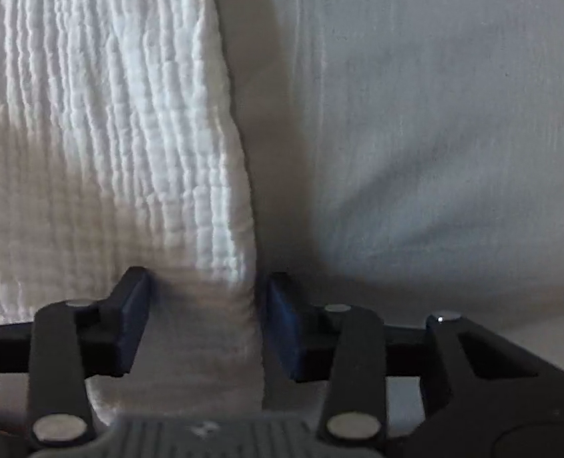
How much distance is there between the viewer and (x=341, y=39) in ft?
0.475

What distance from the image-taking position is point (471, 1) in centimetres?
14.2

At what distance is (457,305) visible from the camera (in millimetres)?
161

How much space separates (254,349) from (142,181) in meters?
0.062

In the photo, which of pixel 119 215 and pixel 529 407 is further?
pixel 119 215

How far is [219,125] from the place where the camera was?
14.6 centimetres

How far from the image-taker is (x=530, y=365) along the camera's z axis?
0.074 metres

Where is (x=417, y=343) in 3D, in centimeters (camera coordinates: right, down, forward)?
(2.7, 2.2, 9.3)

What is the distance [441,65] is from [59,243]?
13.1cm

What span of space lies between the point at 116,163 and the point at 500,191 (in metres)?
0.124

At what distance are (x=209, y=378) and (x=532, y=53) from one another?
0.148 meters

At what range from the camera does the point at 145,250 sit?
0.462 feet

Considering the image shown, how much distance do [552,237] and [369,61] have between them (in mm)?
88

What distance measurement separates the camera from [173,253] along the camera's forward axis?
0.142 meters

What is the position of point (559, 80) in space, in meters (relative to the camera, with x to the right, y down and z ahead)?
(0.097, -0.046, 0.146)

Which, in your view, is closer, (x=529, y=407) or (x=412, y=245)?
(x=529, y=407)

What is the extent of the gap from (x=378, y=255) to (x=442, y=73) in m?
0.061

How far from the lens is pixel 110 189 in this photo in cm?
14.7

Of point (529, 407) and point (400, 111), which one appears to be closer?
point (529, 407)

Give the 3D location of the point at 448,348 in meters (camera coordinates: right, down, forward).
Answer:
(0.029, 0.021, 0.082)

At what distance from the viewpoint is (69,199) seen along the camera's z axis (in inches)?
5.74
